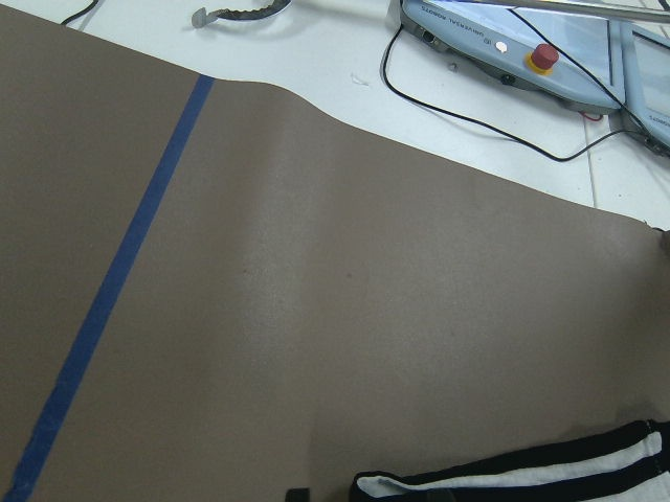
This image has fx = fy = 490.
[request] Tell me how far it is between the surface at (388,282) and the surface at (570,224). (in mm)
[reply] 162
[request] Find the distance between the surface at (570,224) and the camera. (in mm)
[reply] 363
[request] Distance of the surface at (479,131) from camera < 400 mm?
[reply] no
[request] From this vantage point, how far off is the surface at (211,182)? (in mm)
[reply] 294
